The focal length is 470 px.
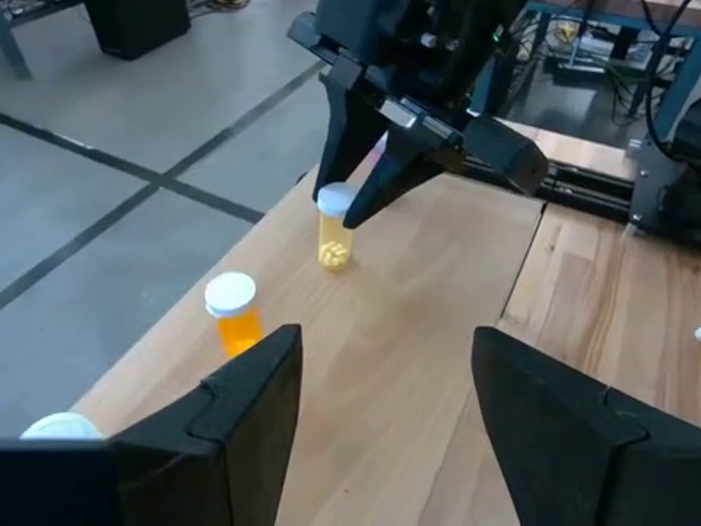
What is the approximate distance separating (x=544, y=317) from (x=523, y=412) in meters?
0.454

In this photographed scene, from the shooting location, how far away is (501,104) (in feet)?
7.525

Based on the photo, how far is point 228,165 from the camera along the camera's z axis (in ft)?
7.216

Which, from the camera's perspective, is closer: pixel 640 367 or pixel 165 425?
pixel 165 425

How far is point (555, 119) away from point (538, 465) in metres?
2.658

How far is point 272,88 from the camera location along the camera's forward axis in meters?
2.776

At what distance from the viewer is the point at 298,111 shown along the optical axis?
8.461 ft

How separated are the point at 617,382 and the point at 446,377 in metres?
0.259

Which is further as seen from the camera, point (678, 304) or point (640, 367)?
point (678, 304)

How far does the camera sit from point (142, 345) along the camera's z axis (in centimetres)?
29.7

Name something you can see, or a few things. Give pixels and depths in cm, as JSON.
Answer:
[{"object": "orange bottle", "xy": [234, 314], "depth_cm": 24.3}, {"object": "yellow bottle", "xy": [336, 246], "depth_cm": 33.8}]

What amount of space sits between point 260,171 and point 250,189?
14.4 cm

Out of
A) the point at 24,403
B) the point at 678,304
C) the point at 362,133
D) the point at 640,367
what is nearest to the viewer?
the point at 362,133

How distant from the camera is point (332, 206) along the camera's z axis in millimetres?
306

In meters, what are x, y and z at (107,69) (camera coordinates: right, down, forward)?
(-1.505, -1.197, 2.923)

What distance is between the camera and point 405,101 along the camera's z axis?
280mm

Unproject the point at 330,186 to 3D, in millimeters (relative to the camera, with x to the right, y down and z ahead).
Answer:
(-13, -50, 309)

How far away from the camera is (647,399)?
0.431m
